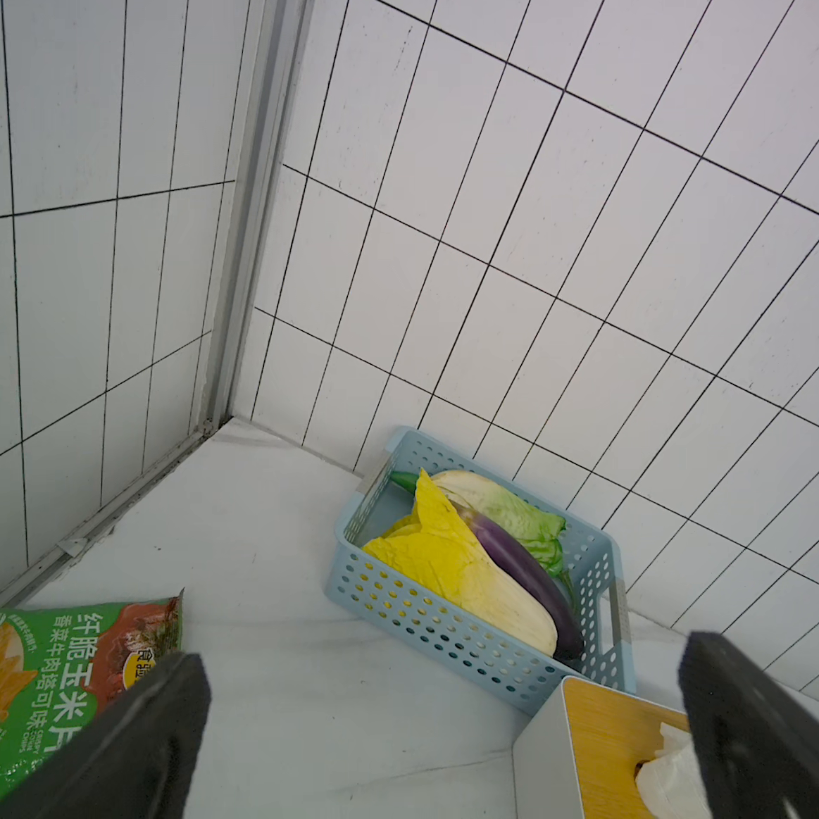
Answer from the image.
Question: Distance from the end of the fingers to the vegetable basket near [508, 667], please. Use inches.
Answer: 15.0 inches

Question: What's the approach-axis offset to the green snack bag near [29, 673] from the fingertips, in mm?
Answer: 132 millimetres

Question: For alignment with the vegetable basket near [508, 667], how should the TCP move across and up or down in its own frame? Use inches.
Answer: right by 3.2 inches, down by 11.9 inches

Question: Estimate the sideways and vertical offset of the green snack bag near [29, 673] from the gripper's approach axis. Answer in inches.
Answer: left by 9.7 inches, down by 7.6 inches

